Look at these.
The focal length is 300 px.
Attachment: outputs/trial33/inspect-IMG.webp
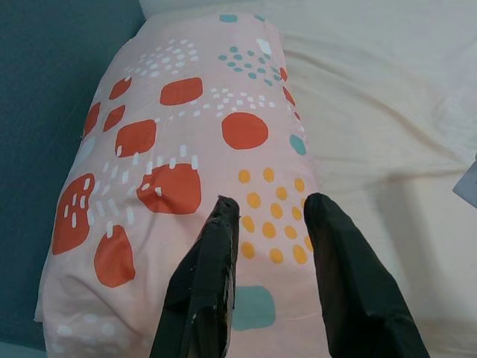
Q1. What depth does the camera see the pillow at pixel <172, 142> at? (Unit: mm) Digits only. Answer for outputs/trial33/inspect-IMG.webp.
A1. 342

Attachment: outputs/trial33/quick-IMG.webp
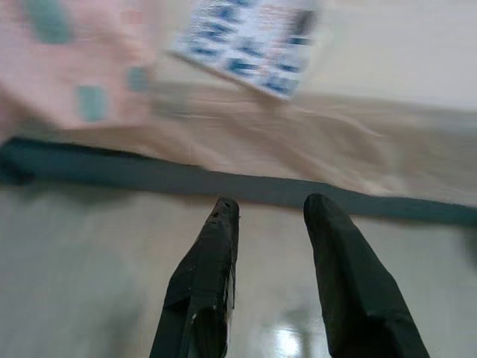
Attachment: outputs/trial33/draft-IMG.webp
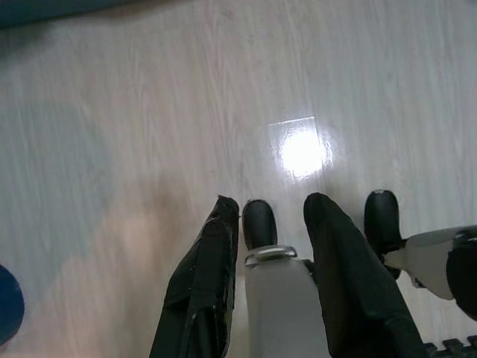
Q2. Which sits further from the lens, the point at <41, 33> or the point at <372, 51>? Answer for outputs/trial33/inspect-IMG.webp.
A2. point at <372, 51>

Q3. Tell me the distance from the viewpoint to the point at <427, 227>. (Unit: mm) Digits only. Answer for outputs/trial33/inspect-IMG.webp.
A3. 406

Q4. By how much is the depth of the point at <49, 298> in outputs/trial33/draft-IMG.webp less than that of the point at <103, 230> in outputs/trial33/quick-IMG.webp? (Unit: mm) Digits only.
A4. 159

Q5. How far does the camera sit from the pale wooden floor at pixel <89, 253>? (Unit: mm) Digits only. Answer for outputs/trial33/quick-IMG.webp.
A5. 803

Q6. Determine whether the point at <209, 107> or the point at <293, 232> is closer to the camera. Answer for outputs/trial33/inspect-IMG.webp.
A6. point at <293, 232>

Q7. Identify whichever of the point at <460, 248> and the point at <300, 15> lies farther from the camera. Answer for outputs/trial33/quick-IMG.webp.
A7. point at <460, 248>

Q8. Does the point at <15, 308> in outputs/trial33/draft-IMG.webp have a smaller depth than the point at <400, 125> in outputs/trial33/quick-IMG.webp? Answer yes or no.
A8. no

